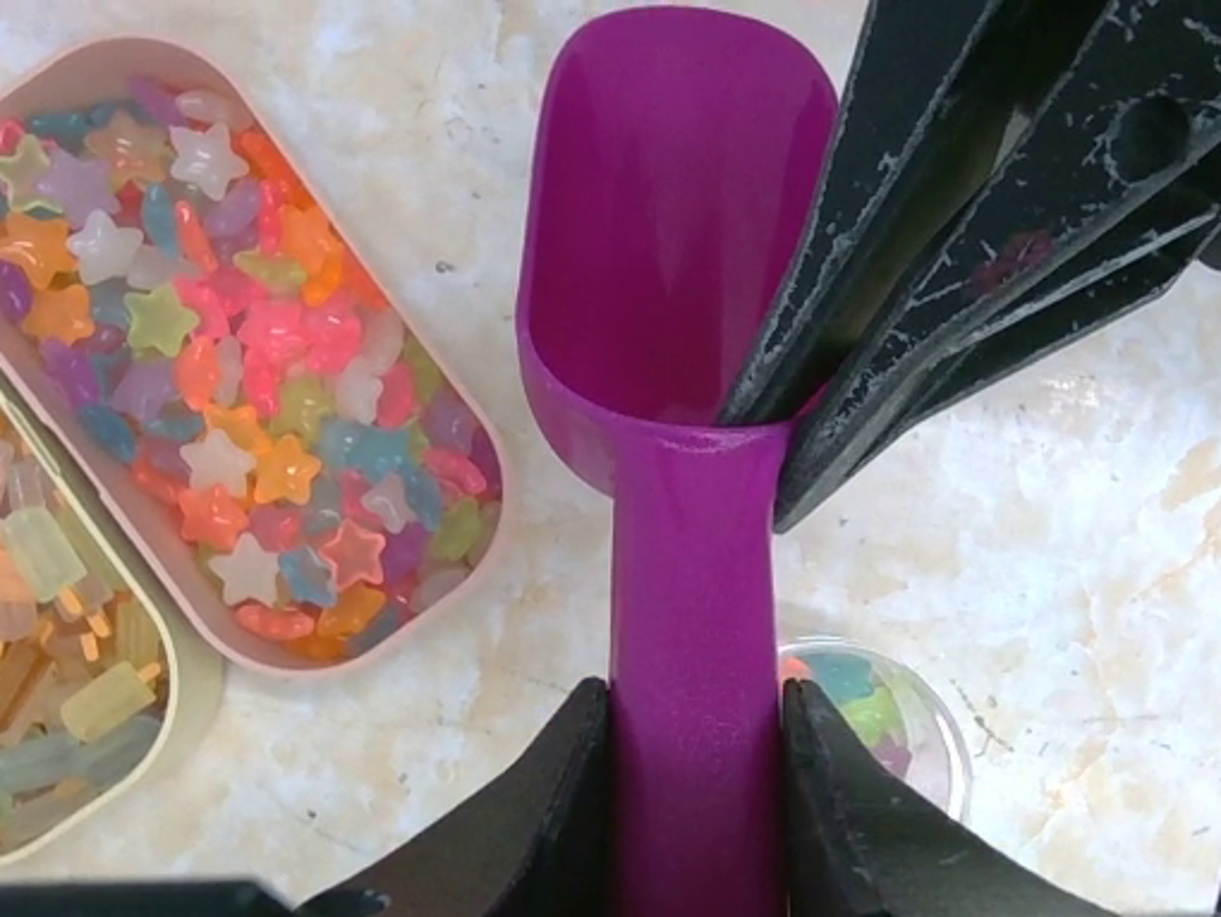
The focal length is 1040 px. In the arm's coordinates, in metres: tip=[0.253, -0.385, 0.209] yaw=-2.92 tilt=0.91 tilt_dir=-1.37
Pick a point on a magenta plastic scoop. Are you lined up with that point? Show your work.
Magenta plastic scoop: pixel (688, 96)
Where the gripper would land if it went straight down: (701, 709)
Gap right in the image ≈ -0.002 m
Gap up in the image ≈ 0.105 m
Image right, in the arm's axes = (cos(yaw), sin(yaw)) = (cos(-2.92), sin(-2.92)) = (-0.976, -0.220)
Image up, in the arm's axes = (-sin(yaw), cos(yaw)) = (0.220, -0.976)
Move = gap right × image right + gap up × image up = -0.002 × (-0.976, -0.220) + 0.105 × (0.220, -0.976) = (0.025, -0.102) m
Goal = tip + move = (0.253, -0.385) + (0.025, -0.102) = (0.278, -0.487) m
Length of the move = √(0.025² + (-0.102)²) = 0.105 m
Lined up (within 0.02 m)? 0.105 ≥ 0.02, so no
